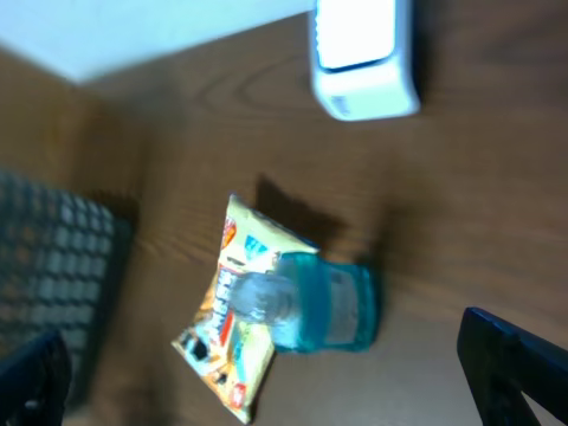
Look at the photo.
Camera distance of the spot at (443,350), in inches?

12.9 in

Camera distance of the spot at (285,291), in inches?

9.9 in

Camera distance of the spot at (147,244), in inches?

23.0 in

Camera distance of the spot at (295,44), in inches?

20.0 in

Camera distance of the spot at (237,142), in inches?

20.6 in

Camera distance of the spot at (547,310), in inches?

11.7 in

